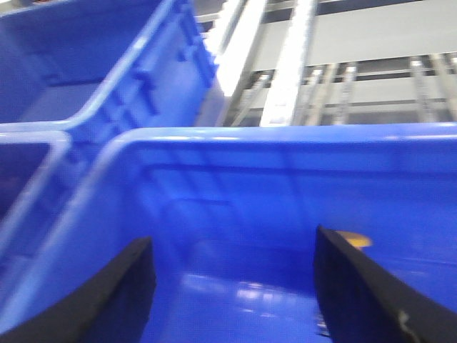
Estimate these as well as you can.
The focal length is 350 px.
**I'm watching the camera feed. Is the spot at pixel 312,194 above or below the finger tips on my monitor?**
In the picture, the spot at pixel 312,194 is above the finger tips.

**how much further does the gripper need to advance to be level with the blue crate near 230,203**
The blue crate near 230,203: 16.7 centimetres.

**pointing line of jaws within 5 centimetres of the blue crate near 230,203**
No

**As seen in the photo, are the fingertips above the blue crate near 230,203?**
No.

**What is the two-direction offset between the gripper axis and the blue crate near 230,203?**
Move the gripper 0.1 centimetres to the right and 6.4 centimetres down.

